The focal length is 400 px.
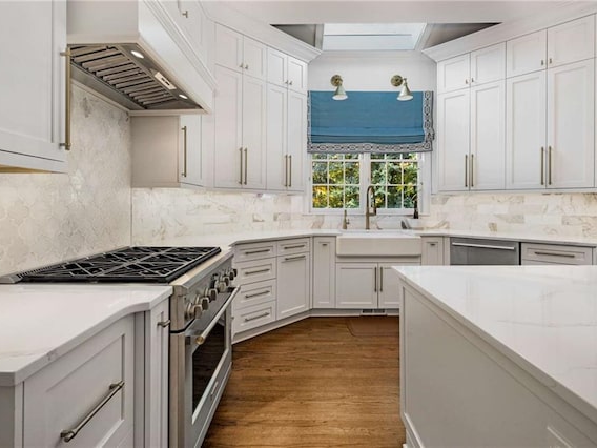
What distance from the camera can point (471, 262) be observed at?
3622 mm

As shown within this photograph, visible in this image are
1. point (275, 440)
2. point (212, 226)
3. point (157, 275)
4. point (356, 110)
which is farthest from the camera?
point (356, 110)

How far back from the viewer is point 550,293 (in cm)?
121

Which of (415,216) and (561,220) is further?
(415,216)

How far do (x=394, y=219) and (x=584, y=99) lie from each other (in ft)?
6.85

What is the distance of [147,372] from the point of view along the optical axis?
1225mm

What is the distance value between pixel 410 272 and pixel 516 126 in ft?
8.91

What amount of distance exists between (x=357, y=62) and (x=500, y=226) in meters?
2.41

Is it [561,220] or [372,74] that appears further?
[372,74]

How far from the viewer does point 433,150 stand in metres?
4.54

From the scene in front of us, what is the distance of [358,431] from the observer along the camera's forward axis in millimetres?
2000

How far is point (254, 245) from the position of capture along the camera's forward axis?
3.28 metres

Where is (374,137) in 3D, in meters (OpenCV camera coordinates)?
(0.87, -0.99, 4.52)

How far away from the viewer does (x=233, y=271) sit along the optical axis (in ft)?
7.63

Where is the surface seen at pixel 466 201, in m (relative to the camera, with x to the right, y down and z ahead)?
(1.85, -0.25, 4.41)

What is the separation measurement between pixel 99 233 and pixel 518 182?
11.4 ft

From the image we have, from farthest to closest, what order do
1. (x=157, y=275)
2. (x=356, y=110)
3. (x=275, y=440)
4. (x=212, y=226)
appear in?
1. (x=356, y=110)
2. (x=212, y=226)
3. (x=275, y=440)
4. (x=157, y=275)

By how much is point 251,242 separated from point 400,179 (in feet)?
7.46

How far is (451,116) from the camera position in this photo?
413cm

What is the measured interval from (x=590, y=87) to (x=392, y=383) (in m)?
2.85

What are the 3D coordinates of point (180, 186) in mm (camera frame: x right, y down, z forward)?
(-742, -234, 2482)

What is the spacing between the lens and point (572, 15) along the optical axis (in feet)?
10.9
